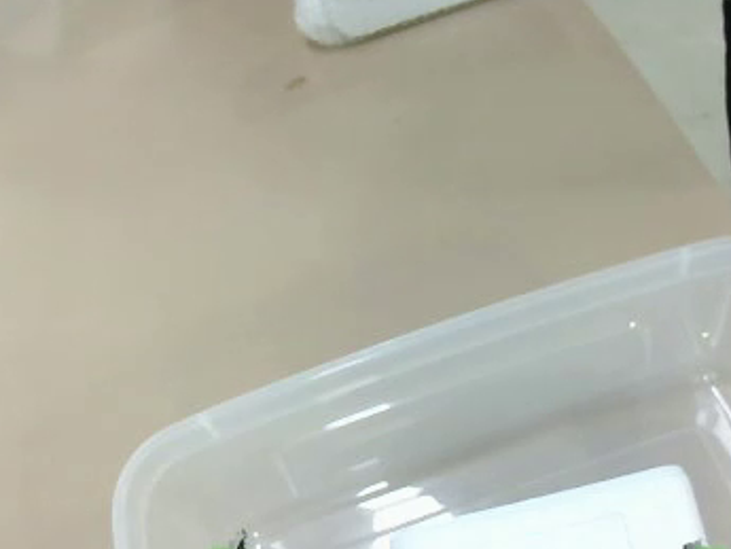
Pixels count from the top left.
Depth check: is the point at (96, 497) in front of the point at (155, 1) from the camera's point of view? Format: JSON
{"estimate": true}
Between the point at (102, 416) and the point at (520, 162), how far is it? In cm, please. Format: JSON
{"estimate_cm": 31.6}
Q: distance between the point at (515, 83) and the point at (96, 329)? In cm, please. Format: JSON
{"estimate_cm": 34.1}
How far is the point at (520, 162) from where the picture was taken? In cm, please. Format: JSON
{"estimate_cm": 50.1}
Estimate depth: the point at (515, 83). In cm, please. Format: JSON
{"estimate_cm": 54.2}
